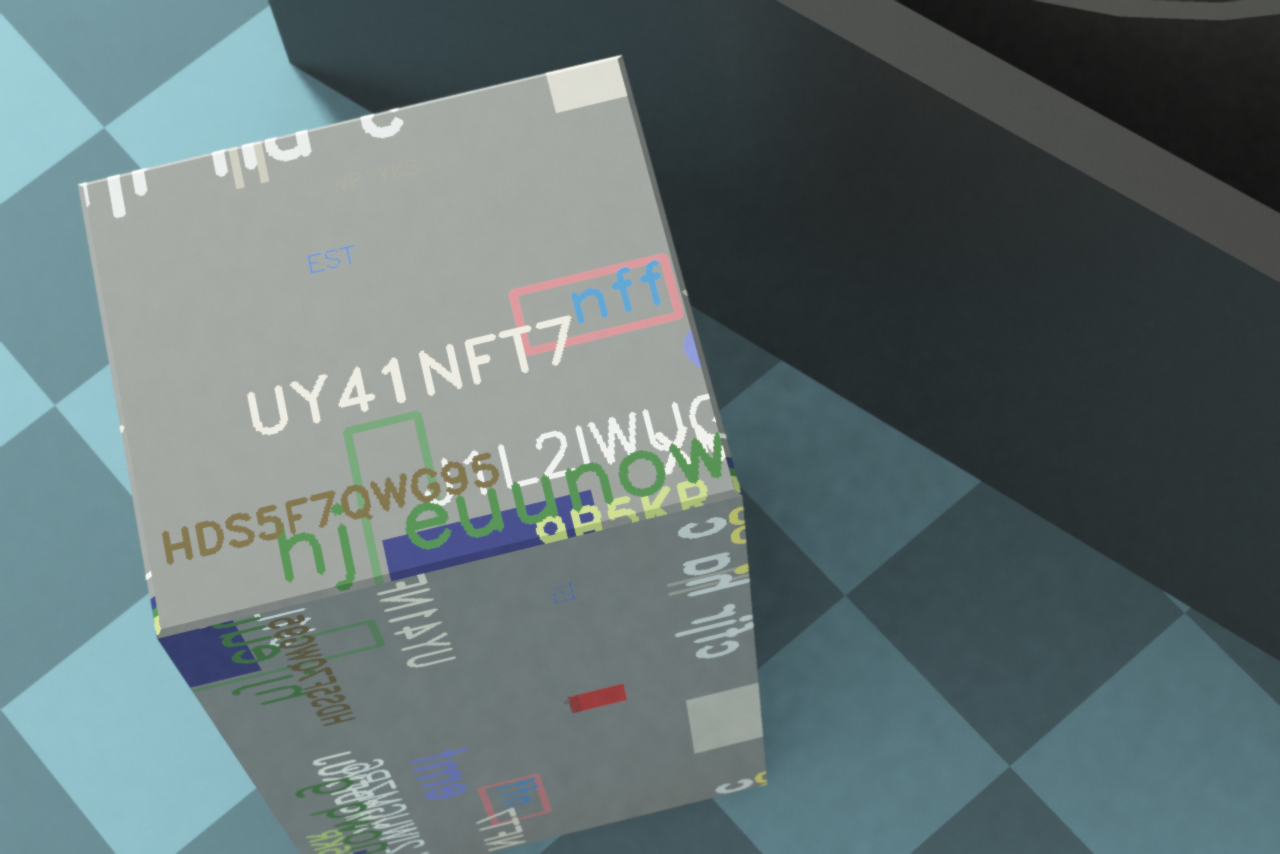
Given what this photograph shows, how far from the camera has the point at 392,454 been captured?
0.358 metres

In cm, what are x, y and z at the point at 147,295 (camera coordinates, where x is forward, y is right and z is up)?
(36.9, -6.5, 1.7)

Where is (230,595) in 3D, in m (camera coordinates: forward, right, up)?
(0.351, -0.051, -0.021)

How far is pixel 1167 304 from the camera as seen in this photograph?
392 mm

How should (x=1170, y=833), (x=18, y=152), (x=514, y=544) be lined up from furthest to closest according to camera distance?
(x=18, y=152) > (x=1170, y=833) > (x=514, y=544)

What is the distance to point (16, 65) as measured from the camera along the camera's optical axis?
53.6 cm

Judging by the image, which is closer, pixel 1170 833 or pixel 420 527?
pixel 420 527

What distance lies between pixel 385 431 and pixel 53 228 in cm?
18.3

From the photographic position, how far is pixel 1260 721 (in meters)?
0.468

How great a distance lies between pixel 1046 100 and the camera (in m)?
0.381

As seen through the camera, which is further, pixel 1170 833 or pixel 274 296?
pixel 1170 833

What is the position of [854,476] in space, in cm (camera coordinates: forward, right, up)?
(49.0, 3.7, -0.9)

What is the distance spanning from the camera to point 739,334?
50.3cm

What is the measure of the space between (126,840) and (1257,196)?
21.7 centimetres

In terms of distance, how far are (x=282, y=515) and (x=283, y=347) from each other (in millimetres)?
24

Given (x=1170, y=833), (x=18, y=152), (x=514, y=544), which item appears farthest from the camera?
(x=18, y=152)

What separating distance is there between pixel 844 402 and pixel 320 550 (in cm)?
16.3

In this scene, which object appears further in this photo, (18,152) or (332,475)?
(18,152)

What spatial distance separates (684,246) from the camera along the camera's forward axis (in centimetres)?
48.5

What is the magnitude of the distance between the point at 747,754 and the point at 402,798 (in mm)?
58

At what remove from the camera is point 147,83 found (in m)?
0.533

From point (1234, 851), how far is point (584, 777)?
0.108 m

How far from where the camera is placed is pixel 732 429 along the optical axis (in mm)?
496
